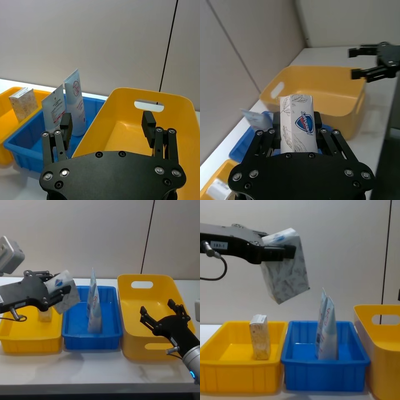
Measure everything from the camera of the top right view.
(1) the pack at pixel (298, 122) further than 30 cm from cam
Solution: No
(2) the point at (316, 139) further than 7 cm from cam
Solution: Yes
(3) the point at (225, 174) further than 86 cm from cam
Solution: No
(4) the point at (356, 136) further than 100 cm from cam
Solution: No
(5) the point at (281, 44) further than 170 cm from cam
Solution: No
